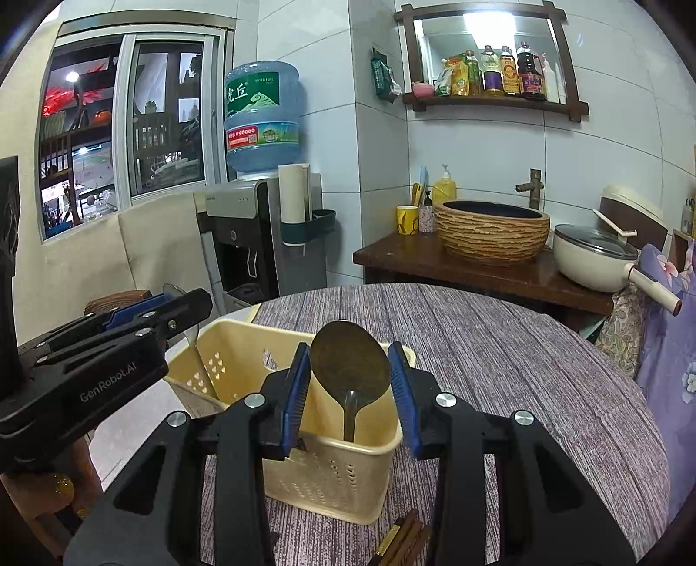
Input: I'm trying to tell which is farther from the camera, the spot at (491, 165) or the spot at (155, 416).
Output: spot at (491, 165)
Input: In this picture, how far from the camera is the spot at (480, 206) (inches)? Leave out the unit.
Output: 34.1
Input: How far does the camera sit from the spot at (567, 189) (inches)? Leave out the unit.
Output: 28.3
Input: What is the direct line distance between the spot at (426, 350) and the spot at (480, 206) (inches)? Leave out the unit.
Output: 28.3
Input: Where along the depth axis is the spot at (305, 119), counting from the camera (inches)? Leave out the unit.
Output: 32.3
Input: Compute the depth of the spot at (426, 350) in camera coordinates. Use inches. Leave out the unit.
Output: 14.7
Input: Estimate the distance from the camera to the spot at (178, 156). Use inches. Leave out the unit.
Output: 31.0
